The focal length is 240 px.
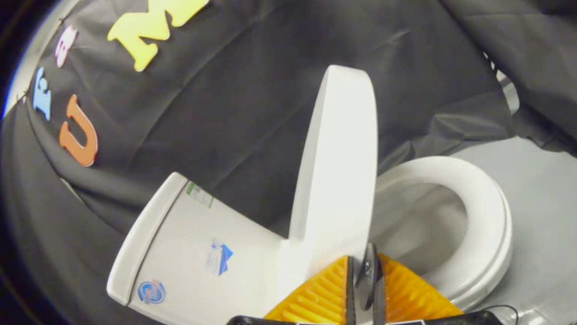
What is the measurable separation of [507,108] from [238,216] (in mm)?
1134

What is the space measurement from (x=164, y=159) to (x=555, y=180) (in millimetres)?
1486

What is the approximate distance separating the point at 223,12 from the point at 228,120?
485 millimetres

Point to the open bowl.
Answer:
(418,226)

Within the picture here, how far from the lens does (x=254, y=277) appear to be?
45.2 cm

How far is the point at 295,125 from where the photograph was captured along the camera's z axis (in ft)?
3.201

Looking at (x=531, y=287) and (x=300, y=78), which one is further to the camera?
(x=300, y=78)

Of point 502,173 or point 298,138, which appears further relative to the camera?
point 298,138

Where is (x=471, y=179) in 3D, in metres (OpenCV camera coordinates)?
(0.280, 0.032, 0.295)

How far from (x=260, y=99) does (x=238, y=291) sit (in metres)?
0.743

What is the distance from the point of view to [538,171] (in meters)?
0.463

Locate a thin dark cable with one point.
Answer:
(517, 317)

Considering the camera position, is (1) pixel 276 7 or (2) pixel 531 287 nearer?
(2) pixel 531 287

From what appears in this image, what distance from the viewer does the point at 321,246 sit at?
5.27 inches

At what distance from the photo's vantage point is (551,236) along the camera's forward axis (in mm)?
293

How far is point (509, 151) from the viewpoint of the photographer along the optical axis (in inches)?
25.00

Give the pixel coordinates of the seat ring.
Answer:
[485,226]

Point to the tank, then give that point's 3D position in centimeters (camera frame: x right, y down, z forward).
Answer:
(197, 256), at (-18.7, 19.6, 40.3)

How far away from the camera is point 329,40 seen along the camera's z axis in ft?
2.541

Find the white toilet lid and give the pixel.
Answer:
(335,166)

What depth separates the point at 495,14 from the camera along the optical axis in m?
0.321

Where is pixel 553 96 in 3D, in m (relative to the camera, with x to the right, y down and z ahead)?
(0.664, -0.212, 0.307)
